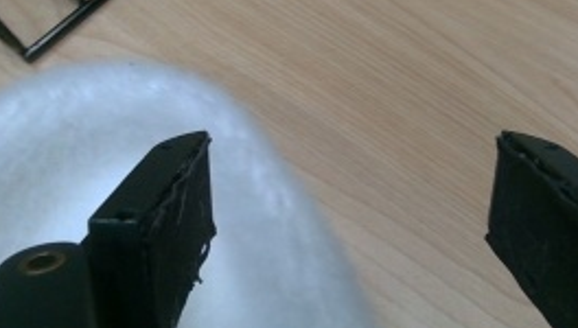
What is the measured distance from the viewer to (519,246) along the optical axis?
0.09m

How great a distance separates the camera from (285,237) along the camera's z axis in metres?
0.18

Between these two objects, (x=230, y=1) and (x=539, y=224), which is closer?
(x=539, y=224)

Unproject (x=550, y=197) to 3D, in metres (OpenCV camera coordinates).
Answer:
(0.043, 0.006, 0.077)

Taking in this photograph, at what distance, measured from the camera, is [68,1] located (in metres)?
0.21

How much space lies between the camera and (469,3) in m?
0.22

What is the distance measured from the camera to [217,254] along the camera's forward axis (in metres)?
0.17

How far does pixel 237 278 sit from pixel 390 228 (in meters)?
0.06

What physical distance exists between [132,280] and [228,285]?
0.344 feet

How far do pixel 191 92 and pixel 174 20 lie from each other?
3.8 cm

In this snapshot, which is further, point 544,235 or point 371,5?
point 371,5

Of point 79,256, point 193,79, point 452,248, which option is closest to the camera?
point 79,256

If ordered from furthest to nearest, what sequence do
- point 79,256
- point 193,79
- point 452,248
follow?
point 193,79 > point 452,248 > point 79,256

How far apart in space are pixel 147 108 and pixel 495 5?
0.548ft

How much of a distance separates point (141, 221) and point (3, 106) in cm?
15.4

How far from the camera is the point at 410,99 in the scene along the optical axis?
0.655 ft

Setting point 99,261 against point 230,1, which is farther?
point 230,1

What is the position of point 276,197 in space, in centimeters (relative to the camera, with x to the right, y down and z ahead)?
(-0.4, 1.3, 18.2)

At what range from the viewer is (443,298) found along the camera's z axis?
17.1 centimetres

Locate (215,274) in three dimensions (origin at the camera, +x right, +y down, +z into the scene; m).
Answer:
(-0.025, 0.038, 0.171)

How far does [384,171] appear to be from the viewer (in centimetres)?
18.7

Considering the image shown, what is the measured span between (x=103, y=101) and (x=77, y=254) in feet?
0.45

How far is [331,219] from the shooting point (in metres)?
0.18
